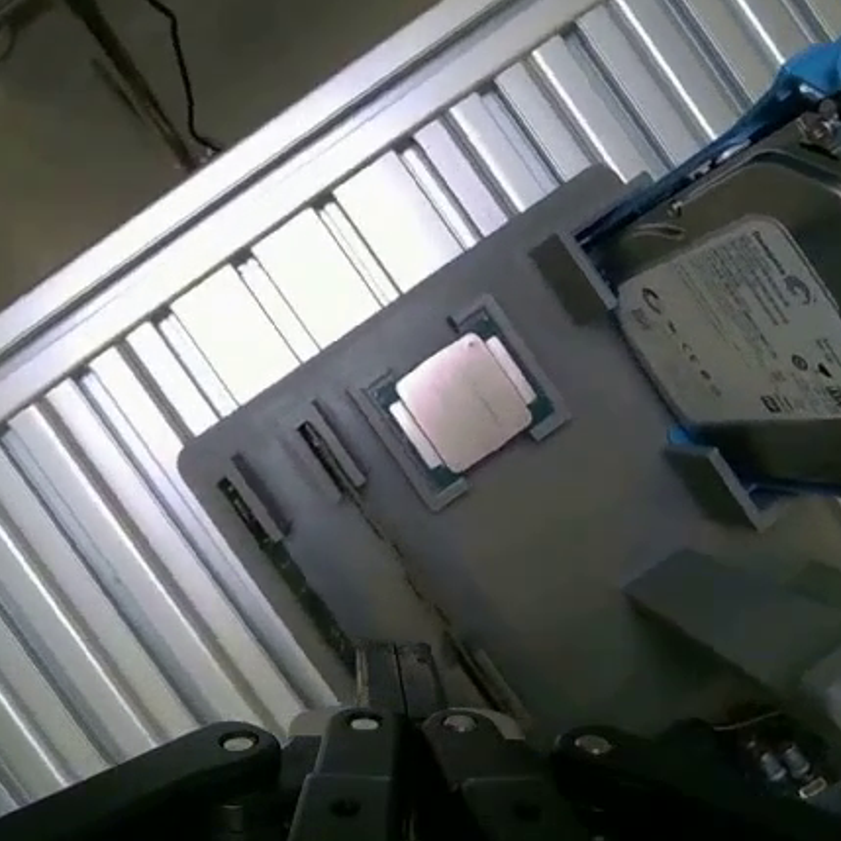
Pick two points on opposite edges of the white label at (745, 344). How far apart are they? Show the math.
Actual size ~ 6.1 cm
Endpoints: (689, 246), (790, 423)
Apparent size = sqrt((790 - 689)**2 + (423 - 246)**2) = 204 px
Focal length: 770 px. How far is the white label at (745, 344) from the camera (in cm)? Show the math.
Distance = focal length * actual size / apparent size = 770 * 6.1 / 204 = 23.0 cm
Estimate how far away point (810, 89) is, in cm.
14.9
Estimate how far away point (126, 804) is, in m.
0.09
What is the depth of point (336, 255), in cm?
30.9
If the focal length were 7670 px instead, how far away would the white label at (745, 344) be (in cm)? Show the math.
Distance = focal length * actual size / apparent size = 7670 * 6.1 / 204 = 229.3 cm
